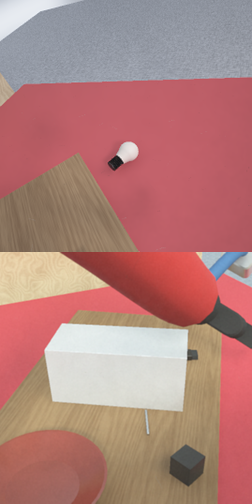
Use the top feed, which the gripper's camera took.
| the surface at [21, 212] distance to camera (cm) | 26 |
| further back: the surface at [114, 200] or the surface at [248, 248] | surface at [114, 200] |
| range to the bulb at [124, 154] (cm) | 27 |
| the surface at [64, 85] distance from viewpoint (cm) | 50 |
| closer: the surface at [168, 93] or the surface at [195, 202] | surface at [195, 202] |
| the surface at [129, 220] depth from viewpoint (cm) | 22 |
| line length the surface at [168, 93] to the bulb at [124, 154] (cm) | 15 |
